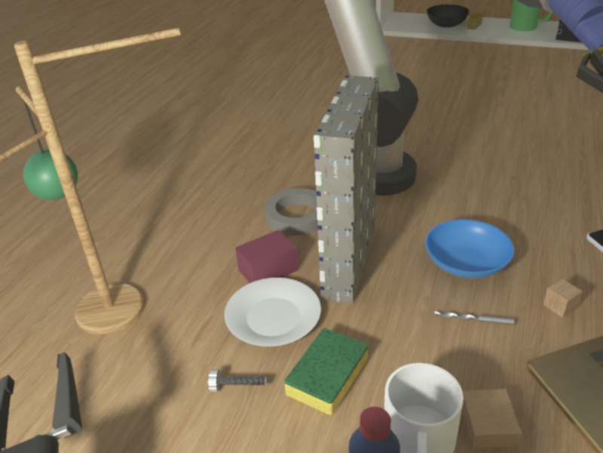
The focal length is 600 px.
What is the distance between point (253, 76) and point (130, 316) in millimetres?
916

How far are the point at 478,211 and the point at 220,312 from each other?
0.499m

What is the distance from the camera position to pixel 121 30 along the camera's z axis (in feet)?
6.528

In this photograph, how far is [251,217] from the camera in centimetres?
110.5

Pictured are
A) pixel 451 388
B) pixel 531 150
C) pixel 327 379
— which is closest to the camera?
pixel 451 388

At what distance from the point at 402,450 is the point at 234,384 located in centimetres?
23.2

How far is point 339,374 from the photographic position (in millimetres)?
771

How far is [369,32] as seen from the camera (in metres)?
1.003

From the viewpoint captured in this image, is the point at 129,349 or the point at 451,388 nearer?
the point at 451,388

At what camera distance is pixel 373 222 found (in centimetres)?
103.3

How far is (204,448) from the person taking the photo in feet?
2.389

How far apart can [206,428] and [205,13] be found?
167.3cm

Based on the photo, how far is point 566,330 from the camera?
2.785 feet

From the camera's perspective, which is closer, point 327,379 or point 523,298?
point 327,379

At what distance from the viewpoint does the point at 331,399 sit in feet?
2.428

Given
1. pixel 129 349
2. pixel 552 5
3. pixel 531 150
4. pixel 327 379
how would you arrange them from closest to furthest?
1. pixel 327 379
2. pixel 129 349
3. pixel 552 5
4. pixel 531 150

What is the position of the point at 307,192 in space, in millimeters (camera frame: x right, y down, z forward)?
(10, -62, 1118)

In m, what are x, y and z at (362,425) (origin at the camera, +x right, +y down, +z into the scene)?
(0.058, 0.190, 0.576)

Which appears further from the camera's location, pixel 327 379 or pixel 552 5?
pixel 552 5

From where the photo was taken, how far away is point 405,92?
1.073 meters

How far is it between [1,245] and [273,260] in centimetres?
51.0

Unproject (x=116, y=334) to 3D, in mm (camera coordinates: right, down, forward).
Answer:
(-272, 159, 886)

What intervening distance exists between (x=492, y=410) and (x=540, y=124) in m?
0.812
